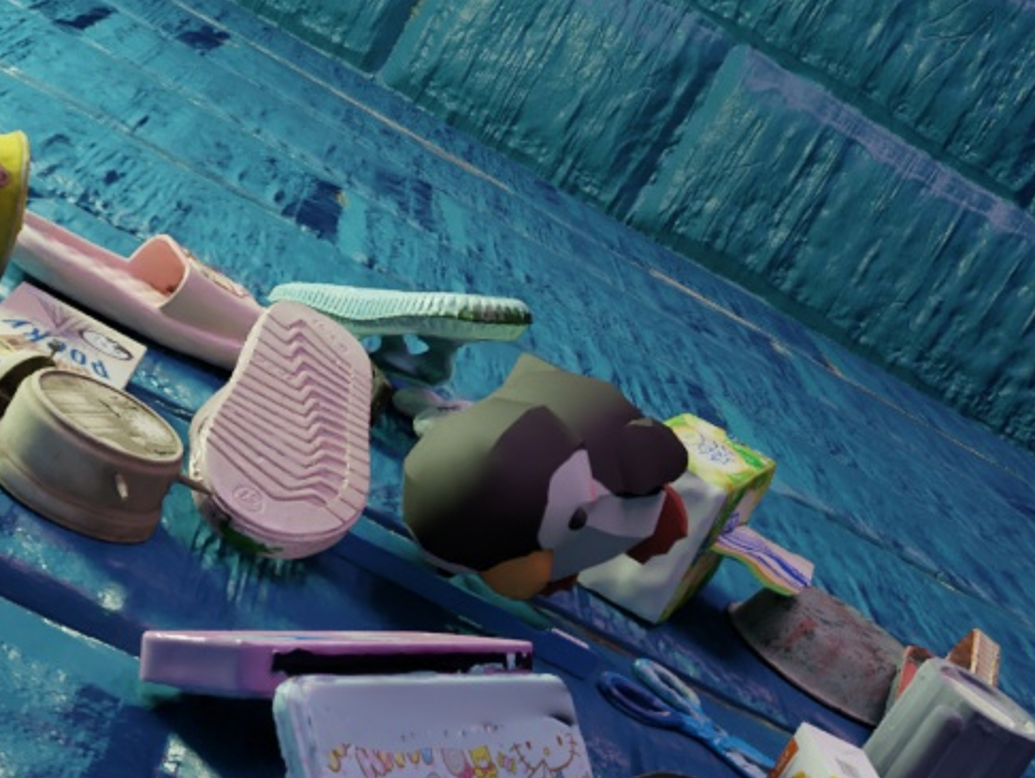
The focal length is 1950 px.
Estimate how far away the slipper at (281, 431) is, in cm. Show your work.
Edge pixels: (279, 301), (279, 559)
Real size across the line of sight ≈ 14.2 cm
Apparent size = 559 − 301 = 258 px
Depth = focal length × real size ÷ apparent size = 1950 × 14.2 ÷ 258 = 107.3 cm
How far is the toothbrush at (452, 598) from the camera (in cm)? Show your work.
Edge pixels: (348, 535), (594, 674)
Real size across the line of sight ≈ 15.7 cm
Apparent size = √((594 − 348)² + (674 − 535)²) = 283 px
Depth = focal length × real size ÷ apparent size = 1950 × 15.7 ÷ 283 = 108.2 cm
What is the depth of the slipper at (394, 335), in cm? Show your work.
Edge pixels: (269, 298), (531, 316)
Real size across the line of sight ≈ 18.6 cm
Apparent size = √((531 − 269)² + (316 − 298)²) = 263 px
Depth = focal length × real size ÷ apparent size = 1950 × 18.6 ÷ 263 = 137.9 cm
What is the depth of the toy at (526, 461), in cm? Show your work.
Edge pixels: (401, 472), (685, 472)
Real size across the line of sight ≈ 15.6 cm
Apparent size = 685 − 401 = 284 px
Depth = focal length × real size ÷ apparent size = 1950 × 15.6 ÷ 284 = 107.1 cm
